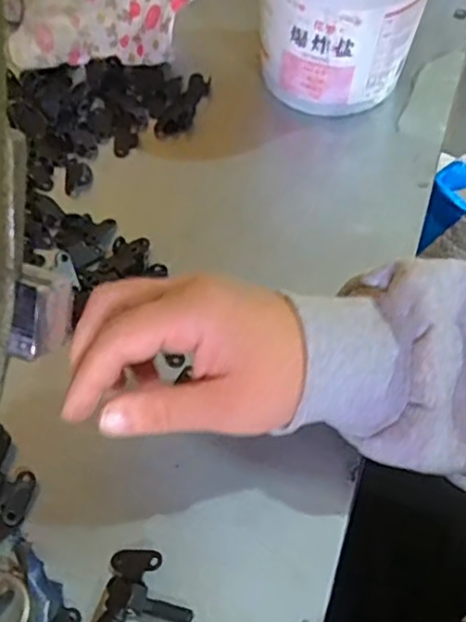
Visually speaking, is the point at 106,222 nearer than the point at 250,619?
No

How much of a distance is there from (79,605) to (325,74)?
0.367m

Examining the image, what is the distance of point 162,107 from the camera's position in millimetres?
503

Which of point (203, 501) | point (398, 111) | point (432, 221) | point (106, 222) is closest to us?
point (203, 501)

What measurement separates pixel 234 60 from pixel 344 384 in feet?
1.070

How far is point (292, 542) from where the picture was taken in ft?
1.062

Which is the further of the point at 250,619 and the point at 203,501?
the point at 203,501

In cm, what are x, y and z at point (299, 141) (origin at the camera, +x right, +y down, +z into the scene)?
(4.6, -11.3, 49.3)

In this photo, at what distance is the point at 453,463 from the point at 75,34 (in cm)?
40.0

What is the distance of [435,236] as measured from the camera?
29.64 inches

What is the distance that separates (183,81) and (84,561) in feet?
1.149

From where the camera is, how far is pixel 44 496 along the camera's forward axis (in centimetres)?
33.2

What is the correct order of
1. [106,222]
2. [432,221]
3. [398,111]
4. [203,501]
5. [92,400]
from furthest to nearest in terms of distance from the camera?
[432,221] > [398,111] > [106,222] > [203,501] > [92,400]

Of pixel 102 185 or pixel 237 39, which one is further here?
pixel 237 39

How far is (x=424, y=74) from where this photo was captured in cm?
52.6

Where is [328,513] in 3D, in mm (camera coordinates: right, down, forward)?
(51, 109, 334)

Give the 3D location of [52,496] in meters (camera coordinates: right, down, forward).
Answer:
(-0.097, 0.100, 0.333)

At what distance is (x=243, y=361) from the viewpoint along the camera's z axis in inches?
10.85

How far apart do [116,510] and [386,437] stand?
0.145 m

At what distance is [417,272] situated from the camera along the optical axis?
1.007 ft

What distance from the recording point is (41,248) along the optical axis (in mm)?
426

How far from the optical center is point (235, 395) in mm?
277

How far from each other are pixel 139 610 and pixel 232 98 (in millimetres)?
371
